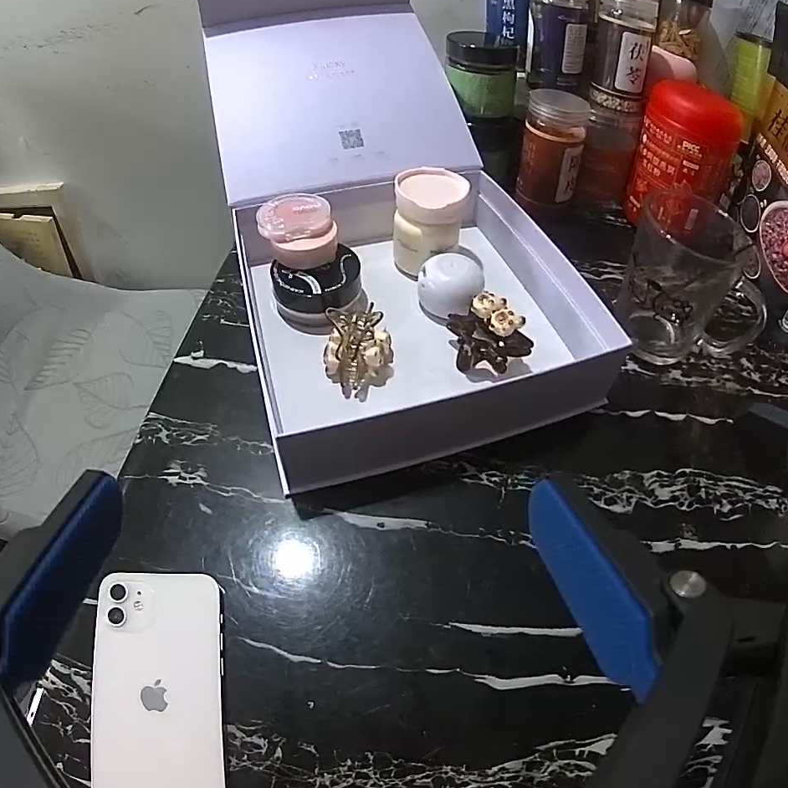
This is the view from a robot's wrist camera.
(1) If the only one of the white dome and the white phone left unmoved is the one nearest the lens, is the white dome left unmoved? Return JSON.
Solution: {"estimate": "no"}
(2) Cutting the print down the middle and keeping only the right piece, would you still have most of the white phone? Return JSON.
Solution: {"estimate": "no"}
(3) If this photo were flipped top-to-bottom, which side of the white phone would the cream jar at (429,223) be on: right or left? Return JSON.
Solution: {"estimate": "right"}
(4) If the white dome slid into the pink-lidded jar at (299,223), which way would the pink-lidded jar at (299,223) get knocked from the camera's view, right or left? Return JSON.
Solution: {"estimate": "left"}
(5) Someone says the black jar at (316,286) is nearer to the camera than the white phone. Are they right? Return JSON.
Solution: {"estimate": "no"}
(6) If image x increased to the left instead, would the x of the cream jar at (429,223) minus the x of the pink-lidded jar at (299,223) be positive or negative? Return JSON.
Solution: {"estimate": "negative"}
